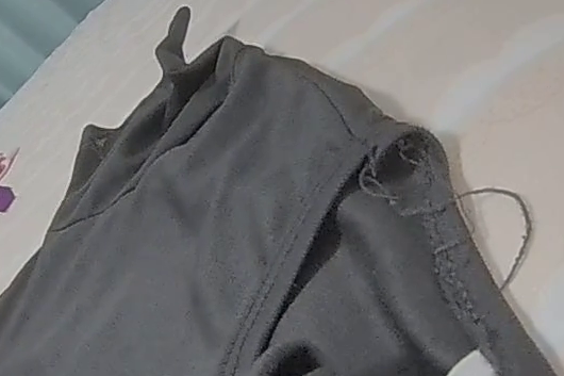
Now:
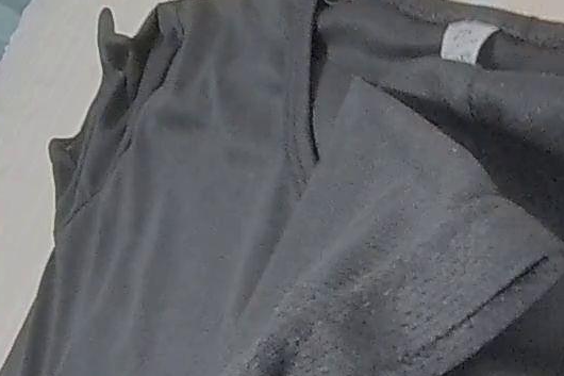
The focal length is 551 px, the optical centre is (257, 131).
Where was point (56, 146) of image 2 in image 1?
[91, 133]
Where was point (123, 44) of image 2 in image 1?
[177, 67]
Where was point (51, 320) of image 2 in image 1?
[10, 321]
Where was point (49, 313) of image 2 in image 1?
[12, 313]
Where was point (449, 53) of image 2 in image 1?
out of view
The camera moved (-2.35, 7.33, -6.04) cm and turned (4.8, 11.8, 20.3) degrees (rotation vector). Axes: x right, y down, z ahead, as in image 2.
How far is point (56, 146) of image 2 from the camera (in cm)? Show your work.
Match in image 1: (91, 133)
Lens distortion: too large to triangulate
Depth by eye ≈ 39.9 cm
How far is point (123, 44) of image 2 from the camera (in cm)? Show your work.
Match in image 1: (177, 67)
Lens distortion: small
With the camera's turn undone = (177, 67) rotated by (-4.8, -11.8, -20.3) degrees = (48, 164)
Parallax in y = 164 − 44 = 120 px
Pixels from centre = 164 − 131 = 33 px
Depth = (focal length × move down − pixels from centre × move ahead) / parallax = (551 × 7.33 − 33 × (-6.04)) / 120 = (4038.83 − (-199.32)) / 120 = 4238.15 / 120 = 35.3 cm
